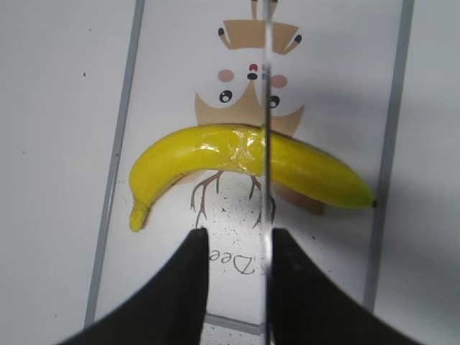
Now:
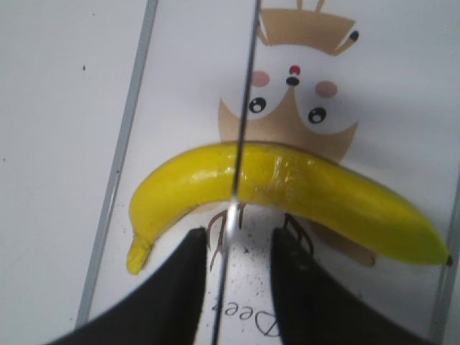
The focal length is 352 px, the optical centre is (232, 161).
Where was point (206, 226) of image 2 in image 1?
[191, 193]
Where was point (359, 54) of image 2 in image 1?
[301, 53]
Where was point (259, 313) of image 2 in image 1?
[236, 257]
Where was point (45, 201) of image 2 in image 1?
[59, 183]
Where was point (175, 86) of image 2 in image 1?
[160, 84]
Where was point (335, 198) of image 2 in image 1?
[284, 161]
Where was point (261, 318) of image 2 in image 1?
[238, 261]
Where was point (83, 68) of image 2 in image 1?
[85, 73]
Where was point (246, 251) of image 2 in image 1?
[223, 210]
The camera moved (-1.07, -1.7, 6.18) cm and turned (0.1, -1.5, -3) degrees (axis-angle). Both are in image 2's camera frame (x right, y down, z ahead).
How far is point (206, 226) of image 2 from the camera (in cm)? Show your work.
Match in image 1: (191, 193)
Lens distortion: small
Without the rotation = (191, 193) rotated by (-0.1, 1.5, 3) degrees = (199, 192)
Disparity in y = 192 - 226 = -34 px
Pixels from centre = 192 - 161 = 31 px
Depth = (focal length × move down - pixels from centre × move ahead) / disparity = (352 × (-1.7) - 31 × 6.18) / (-34) = (-598.4 - 191.58) / (-34) = -789.98 / (-34) = 23.2 cm
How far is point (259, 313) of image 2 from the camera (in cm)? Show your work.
Match in image 1: (236, 257)
Lens distortion: small
Without the rotation = (236, 257) rotated by (-0.1, 1.5, 3) degrees = (240, 258)
Disparity in y = 258 - 313 = -55 px
Pixels from centre = 258 - 161 = 97 px
Depth = (focal length × move down - pixels from centre × move ahead) / disparity = (352 × (-1.7) - 97 × 6.18) / (-55) = (-598.4 - 599.46) / (-55) = -1197.86 / (-55) = 21.8 cm
